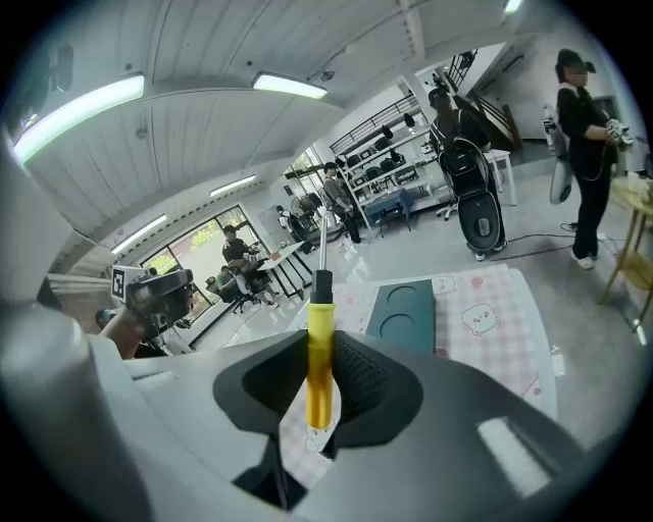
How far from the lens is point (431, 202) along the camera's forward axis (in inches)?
92.65

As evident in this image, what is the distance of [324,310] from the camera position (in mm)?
105

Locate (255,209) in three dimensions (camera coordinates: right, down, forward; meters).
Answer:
(-2.306, -1.688, 4.919)

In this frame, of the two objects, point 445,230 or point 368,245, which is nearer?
point 445,230

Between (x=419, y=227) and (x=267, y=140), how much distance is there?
3.429 metres

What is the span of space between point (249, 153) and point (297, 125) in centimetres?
119.6

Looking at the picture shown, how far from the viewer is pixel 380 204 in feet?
7.935

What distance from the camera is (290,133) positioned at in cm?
285.7

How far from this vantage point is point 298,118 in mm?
2442

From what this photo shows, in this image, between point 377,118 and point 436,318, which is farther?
point 377,118

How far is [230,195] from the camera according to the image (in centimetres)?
440.7

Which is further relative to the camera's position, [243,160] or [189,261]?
[189,261]

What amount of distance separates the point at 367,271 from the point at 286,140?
11.515ft

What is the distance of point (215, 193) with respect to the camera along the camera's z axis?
277.6 centimetres

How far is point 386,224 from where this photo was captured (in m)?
3.183

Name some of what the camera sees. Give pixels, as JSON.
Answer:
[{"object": "screwdriver", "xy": [320, 347]}]

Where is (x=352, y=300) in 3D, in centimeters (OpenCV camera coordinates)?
(11.1, 15.7, 56.9)

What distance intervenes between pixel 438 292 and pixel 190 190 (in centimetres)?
366.5
